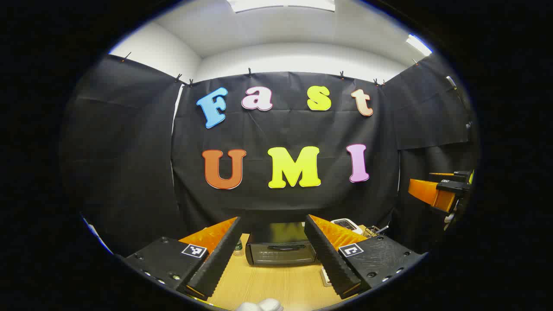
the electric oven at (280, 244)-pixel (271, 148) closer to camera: electric oven at (280, 244)
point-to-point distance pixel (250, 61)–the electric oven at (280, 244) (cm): 159
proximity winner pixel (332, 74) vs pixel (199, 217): pixel (199, 217)
